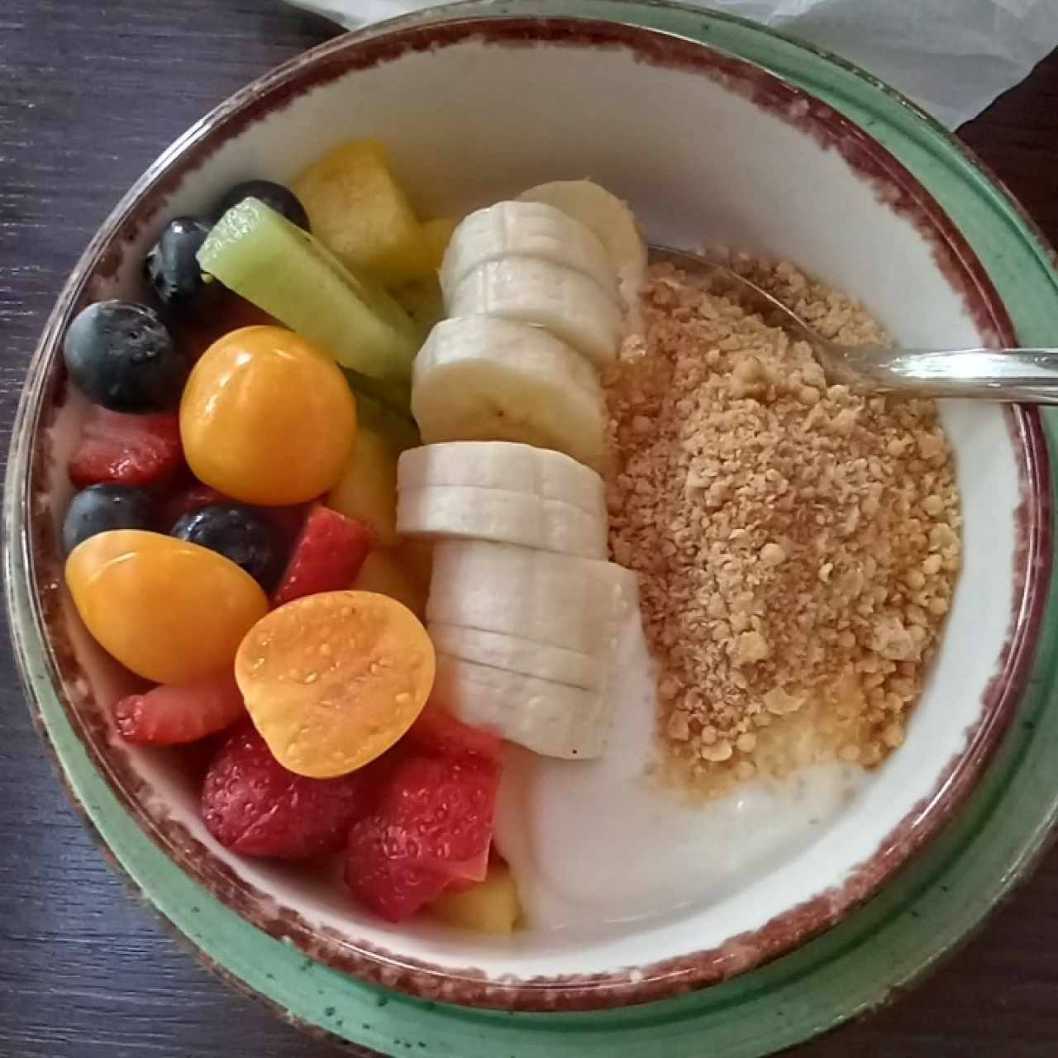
Q: Hey, how wide's the strawberry slice @ (423,831) in cm? Digits only.
A: 2.1
Q: I'm curious how long the kiwi slice @ (312,293) is. Answer in cm. Digits only.
A: 4.0
Q: Edge to edge, how wide is the kiwi slice @ (312,293) in cm? Digits only.
A: 1.4
Q: For the log: distance between the red strawberry @ (276,802) and the strawberry slice @ (423,831) in cm? Digits only.
A: 2.3
Q: longest dimension the banana slice @ (503,471)
Answer in cm. Digits only.
A: 3.3
Q: Not the pixel distance, the real one: how far is the banana slice @ (503,471) from the kiwi slice @ (312,293) in cm? Digits only.
A: 4.3
